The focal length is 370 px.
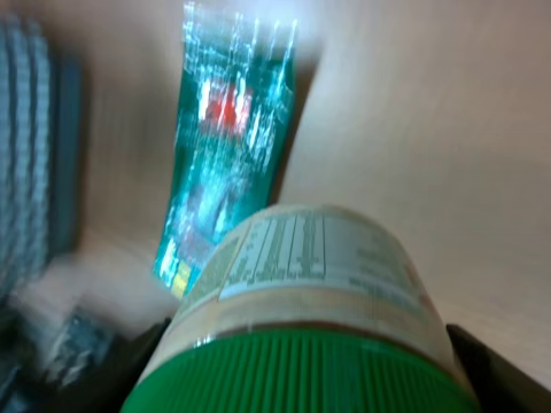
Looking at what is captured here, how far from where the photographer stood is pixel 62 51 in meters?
0.53

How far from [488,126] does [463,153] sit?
2.6 centimetres

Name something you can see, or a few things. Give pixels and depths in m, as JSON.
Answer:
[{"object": "pale label", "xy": [305, 275], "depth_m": 0.073}]

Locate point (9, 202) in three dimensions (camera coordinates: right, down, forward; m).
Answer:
(-0.329, -0.005, 0.491)

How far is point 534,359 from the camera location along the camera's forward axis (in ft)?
0.88

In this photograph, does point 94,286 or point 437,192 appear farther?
point 94,286

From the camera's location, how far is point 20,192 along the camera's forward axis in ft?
1.63

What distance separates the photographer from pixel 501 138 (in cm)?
26.2

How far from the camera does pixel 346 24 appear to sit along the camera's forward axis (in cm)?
31.5

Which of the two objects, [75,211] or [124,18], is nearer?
[124,18]

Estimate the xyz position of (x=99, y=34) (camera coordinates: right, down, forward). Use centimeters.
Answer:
(-22.2, -21.8, 48.9)

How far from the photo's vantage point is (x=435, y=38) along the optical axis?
278 mm

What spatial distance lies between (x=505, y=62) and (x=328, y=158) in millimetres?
158

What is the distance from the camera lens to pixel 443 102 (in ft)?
0.92

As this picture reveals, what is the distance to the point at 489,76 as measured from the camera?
0.26 metres

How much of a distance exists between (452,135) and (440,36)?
7.7cm

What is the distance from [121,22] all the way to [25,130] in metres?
0.18

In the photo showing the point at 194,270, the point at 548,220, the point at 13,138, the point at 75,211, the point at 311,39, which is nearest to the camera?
the point at 548,220
